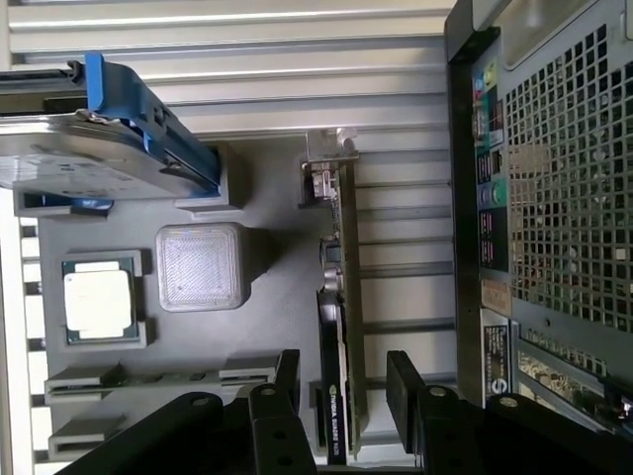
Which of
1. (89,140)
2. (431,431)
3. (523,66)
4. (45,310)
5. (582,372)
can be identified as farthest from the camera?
(45,310)

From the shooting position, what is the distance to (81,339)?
25.3 centimetres

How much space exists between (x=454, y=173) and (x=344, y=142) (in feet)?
0.421

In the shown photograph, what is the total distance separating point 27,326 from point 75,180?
148 mm

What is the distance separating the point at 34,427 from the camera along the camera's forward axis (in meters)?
0.273

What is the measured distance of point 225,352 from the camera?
26.6 cm

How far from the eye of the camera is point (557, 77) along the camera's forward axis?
166 mm

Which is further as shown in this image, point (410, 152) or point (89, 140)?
point (410, 152)

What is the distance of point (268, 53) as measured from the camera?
0.883ft

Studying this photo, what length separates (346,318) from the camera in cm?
19.3

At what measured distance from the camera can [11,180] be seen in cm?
18.4

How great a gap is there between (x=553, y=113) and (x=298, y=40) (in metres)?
0.172

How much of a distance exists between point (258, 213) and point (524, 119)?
0.538ft

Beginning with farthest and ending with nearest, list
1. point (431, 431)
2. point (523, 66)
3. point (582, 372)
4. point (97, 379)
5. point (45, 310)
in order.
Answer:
point (45, 310)
point (97, 379)
point (523, 66)
point (582, 372)
point (431, 431)

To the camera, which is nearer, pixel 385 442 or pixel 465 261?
pixel 465 261

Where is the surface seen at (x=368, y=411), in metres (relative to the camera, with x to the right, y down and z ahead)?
(0.036, 0.119, 0.274)

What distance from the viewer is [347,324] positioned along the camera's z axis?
0.632 feet

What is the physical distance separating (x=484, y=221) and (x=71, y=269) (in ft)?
0.869

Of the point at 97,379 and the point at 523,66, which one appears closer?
the point at 523,66

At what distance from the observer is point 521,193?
197 mm

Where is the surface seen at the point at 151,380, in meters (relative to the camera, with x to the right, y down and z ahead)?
(-0.110, 0.093, 0.259)

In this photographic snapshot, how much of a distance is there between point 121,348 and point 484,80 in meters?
0.282

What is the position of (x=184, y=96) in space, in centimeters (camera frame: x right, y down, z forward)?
(-9.2, -10.0, 26.9)
